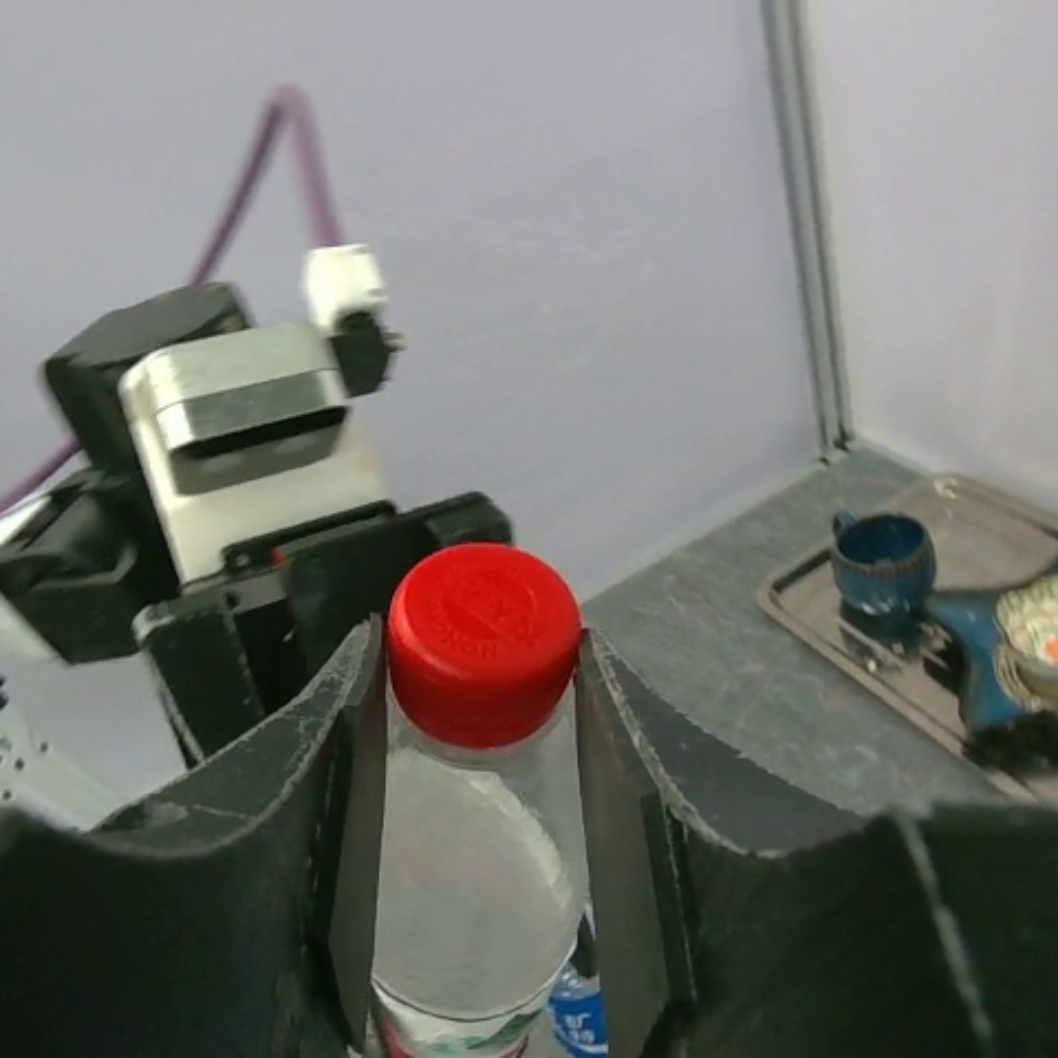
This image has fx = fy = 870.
> Please state where the dark blue mug is relative to the camera as three numbers (x, y, z) in centimetres, using axes x right, y down, z forward.
34.7, 1.9, 77.6
> With axes x right, y down, z forward, give the vector in centimetres that goes from the camera to the red-labelled bottle.
-0.2, 6.2, 17.2
